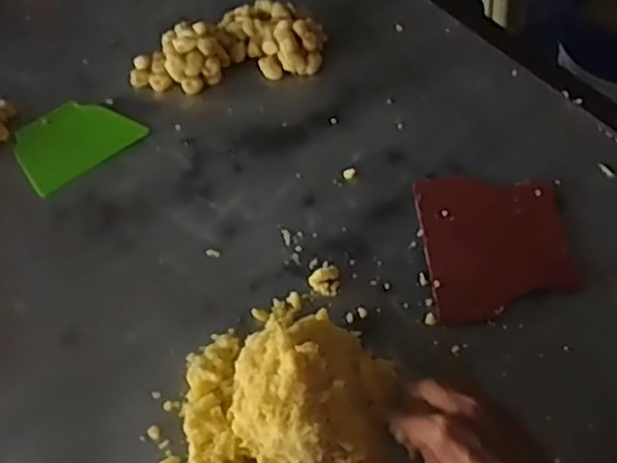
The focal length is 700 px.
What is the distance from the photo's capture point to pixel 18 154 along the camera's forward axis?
2.666 ft

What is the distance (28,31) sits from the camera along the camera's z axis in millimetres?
968

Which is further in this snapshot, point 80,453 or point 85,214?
point 85,214

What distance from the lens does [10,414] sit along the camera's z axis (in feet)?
1.994

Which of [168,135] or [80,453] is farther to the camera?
[168,135]

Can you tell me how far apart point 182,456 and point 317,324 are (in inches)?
5.75

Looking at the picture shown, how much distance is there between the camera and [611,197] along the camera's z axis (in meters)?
0.670

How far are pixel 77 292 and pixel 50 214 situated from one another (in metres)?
0.113

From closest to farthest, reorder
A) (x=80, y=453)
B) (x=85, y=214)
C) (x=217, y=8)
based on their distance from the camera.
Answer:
1. (x=80, y=453)
2. (x=85, y=214)
3. (x=217, y=8)

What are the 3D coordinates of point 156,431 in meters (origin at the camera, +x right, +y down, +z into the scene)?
(-0.117, 0.159, 0.576)

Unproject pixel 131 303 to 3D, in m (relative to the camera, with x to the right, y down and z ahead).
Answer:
(-0.153, 0.065, 0.659)

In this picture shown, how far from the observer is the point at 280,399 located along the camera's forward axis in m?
0.510

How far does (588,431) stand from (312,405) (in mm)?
217

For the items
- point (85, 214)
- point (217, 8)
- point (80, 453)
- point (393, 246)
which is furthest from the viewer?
point (217, 8)

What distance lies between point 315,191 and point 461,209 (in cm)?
15.1

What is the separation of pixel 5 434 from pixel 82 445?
0.064 m

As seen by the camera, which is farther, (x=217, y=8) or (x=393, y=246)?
(x=217, y=8)

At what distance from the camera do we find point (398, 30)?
87.8 centimetres

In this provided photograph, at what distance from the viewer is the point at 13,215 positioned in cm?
75.7

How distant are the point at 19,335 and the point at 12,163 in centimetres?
22.8

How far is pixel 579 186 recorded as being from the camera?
0.678m

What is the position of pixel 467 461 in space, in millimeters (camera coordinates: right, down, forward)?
(106, 154, 448)

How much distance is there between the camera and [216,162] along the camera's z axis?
768 millimetres
